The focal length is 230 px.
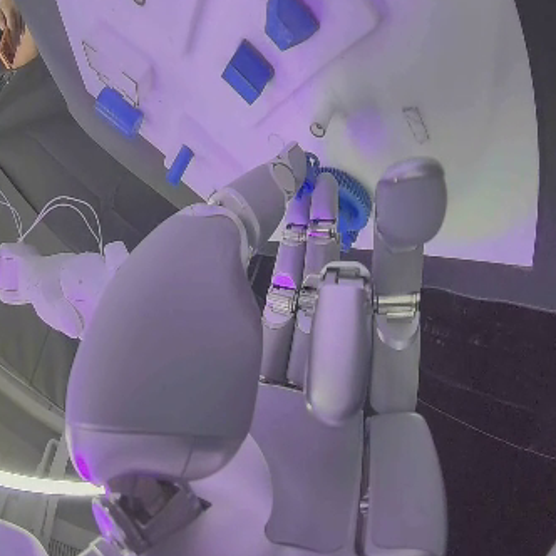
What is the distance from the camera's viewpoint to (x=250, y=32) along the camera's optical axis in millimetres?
88

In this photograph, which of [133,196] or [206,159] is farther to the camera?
[133,196]

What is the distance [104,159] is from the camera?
3.019 feet

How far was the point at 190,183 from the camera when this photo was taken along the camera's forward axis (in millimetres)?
320

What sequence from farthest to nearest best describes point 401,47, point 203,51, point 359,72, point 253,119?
point 253,119, point 203,51, point 359,72, point 401,47

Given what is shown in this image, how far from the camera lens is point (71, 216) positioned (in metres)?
0.836

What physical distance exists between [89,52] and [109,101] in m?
0.083

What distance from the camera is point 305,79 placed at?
102 millimetres

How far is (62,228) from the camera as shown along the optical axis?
0.815 metres

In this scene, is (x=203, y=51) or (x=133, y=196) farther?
(x=133, y=196)

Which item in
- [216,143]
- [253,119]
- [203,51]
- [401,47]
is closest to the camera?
[401,47]

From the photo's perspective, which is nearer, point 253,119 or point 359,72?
point 359,72

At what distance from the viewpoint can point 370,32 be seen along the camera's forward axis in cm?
7.2

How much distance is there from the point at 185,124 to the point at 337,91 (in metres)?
0.168

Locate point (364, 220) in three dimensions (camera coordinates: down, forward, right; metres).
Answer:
(-0.035, 0.172, 0.069)

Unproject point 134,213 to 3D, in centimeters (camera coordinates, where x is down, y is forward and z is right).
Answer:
(-26.7, 101.7, -75.5)

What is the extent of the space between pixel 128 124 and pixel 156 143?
0.068 m

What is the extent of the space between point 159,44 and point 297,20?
11.8 centimetres

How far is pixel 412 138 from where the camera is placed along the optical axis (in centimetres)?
10.6

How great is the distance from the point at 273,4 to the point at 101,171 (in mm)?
1331

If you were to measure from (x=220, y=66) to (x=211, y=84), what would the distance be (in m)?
0.024

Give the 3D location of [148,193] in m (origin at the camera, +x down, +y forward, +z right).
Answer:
(-0.358, 1.035, -0.687)

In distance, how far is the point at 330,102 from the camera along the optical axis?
0.116m
